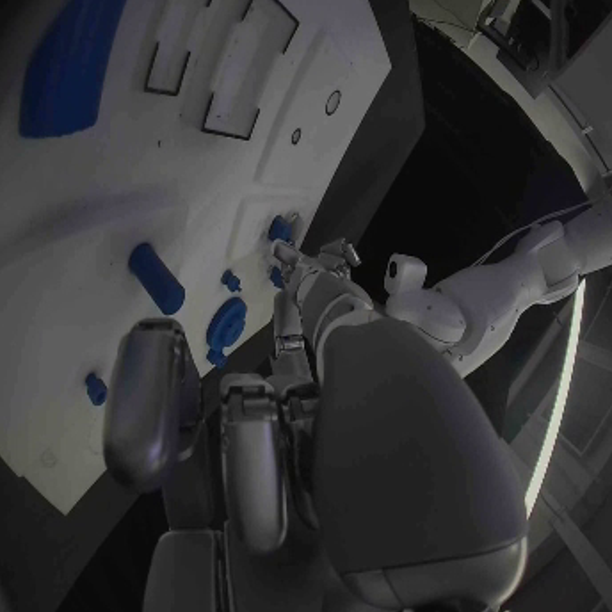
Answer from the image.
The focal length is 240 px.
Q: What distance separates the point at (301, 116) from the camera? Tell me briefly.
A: 7.5 inches or so.
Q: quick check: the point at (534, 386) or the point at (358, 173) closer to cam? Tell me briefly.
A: Should be the point at (358, 173).
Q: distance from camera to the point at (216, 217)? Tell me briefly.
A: That's 7.5 inches.
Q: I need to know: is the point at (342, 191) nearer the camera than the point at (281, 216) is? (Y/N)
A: N
